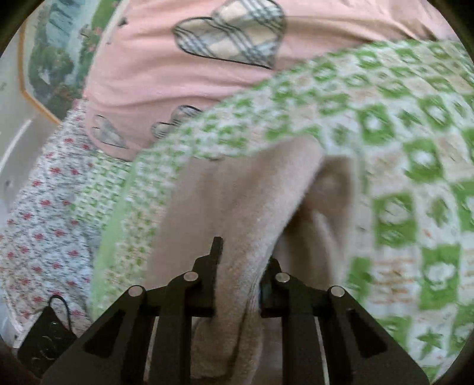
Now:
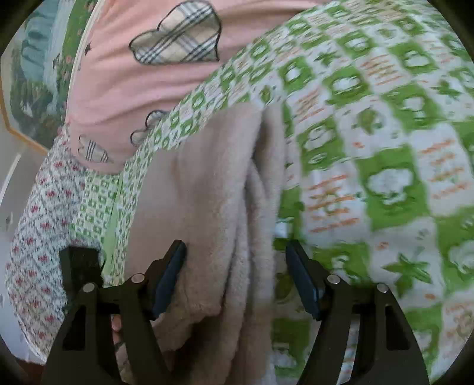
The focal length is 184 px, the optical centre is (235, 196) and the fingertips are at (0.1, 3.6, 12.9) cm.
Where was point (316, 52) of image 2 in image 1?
[397, 106]
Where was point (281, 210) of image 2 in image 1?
[349, 277]
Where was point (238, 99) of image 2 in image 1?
[305, 129]
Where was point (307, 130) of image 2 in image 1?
[383, 197]
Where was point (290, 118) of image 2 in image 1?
[364, 175]
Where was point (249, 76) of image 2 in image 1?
[316, 103]
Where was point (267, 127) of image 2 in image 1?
[347, 181]
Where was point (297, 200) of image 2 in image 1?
[365, 271]
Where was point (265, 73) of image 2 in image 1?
[340, 109]
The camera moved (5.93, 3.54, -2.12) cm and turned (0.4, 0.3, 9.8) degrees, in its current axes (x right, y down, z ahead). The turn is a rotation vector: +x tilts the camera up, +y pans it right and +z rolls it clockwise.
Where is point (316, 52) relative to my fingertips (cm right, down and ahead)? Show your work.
In image 1: (397, 106)
Lens distortion: too large to triangulate
Depth by eye ~ 13.5 cm
Right of the camera ~ 8.5 cm
Down from the camera ~ -15.1 cm
Offset = (right, down, depth) - fingertips = (8.5, -15.1, 13.5) - (0.1, 3.6, 12.9) = (8.4, -18.7, 0.6) cm
Between the fingers? no
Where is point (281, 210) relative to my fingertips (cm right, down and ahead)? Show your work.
In image 1: (349, 277)
Lens distortion: too large to triangulate
Depth by eye ~ 12.8 cm
Right of the camera = (x - centre x) * depth / focal length = (281 - 235) * 12.8 / 184 = 3.2 cm
Down from the camera = (y - centre y) * depth / focal length = (210 - 196) * 12.8 / 184 = 1.0 cm
Offset = (right, down, depth) - fingertips = (3.2, 1.0, 12.8) - (0.1, 3.6, 12.9) = (3.1, -2.6, -0.1) cm
Between the fingers? no
